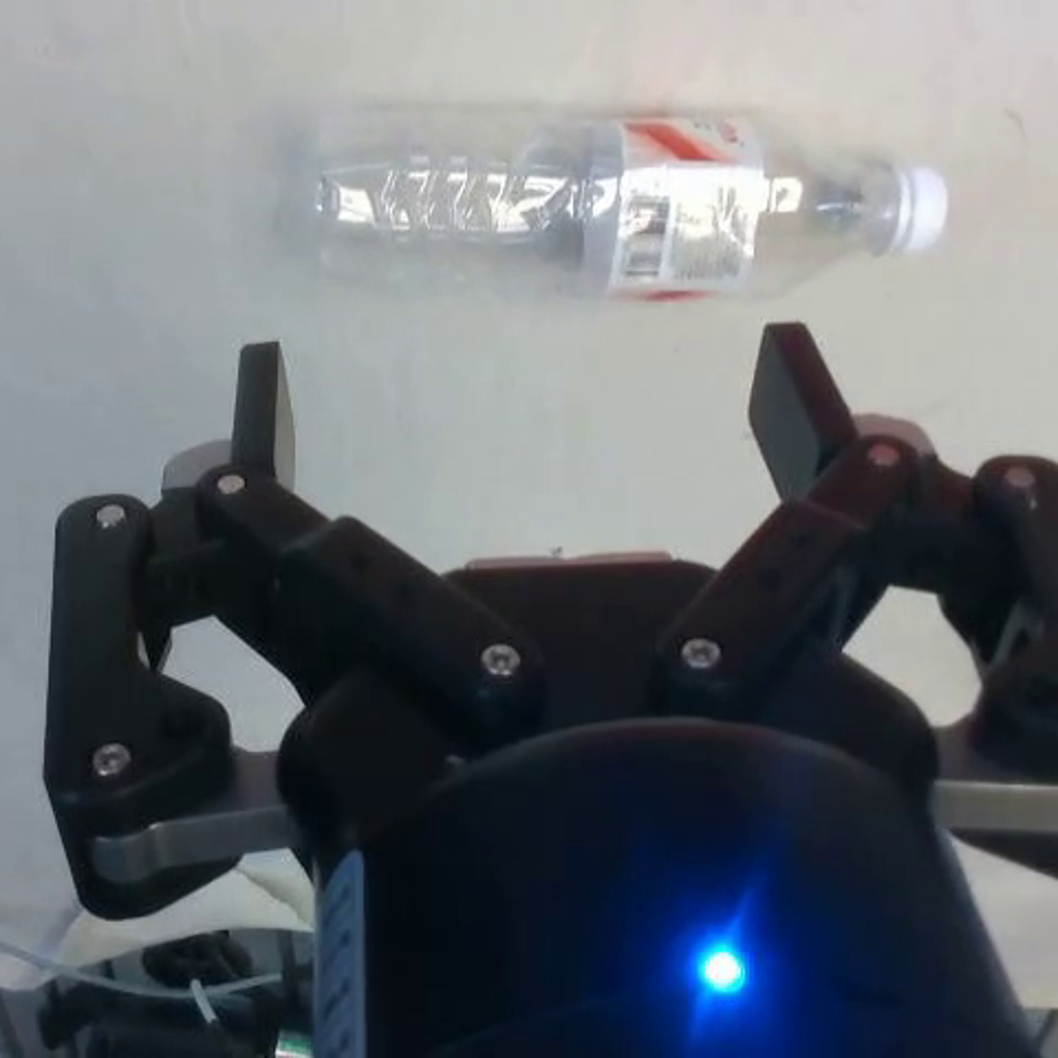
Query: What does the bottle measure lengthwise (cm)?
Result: about 23.5 cm
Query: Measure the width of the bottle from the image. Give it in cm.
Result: about 5.9 cm
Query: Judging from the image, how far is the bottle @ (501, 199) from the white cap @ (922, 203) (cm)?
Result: about 15.0 cm
